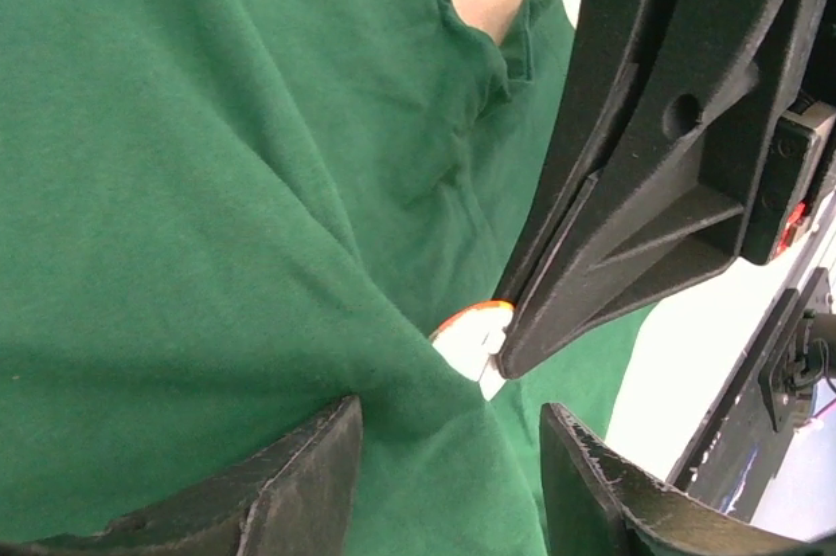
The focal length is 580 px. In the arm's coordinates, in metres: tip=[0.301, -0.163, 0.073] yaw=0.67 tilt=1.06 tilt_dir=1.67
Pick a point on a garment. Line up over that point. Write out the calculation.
Garment: at (143, 220)
Going straight down, the gripper lands at: (371, 396)
Error right in the image: about -0.057 m
Error up in the image: about 0.048 m
Image right, in the arm's axes = (cos(yaw), sin(yaw)) = (cos(0.67), sin(0.67)) = (0.784, 0.621)
Image up, in the arm's axes = (-sin(yaw), cos(yaw)) = (-0.621, 0.784)
Move = error right * image right + error up * image up = -0.057 * (0.784, 0.621) + 0.048 * (-0.621, 0.784) = (-0.074, 0.002) m
Target = tip + move = (0.301, -0.163) + (-0.074, 0.002) = (0.227, -0.161) m
Length of the move = sqrt((-0.074)^2 + 0.002^2) = 0.074 m
Lined up to begin with (within 0.02 m)? 0.074 >= 0.02, so no
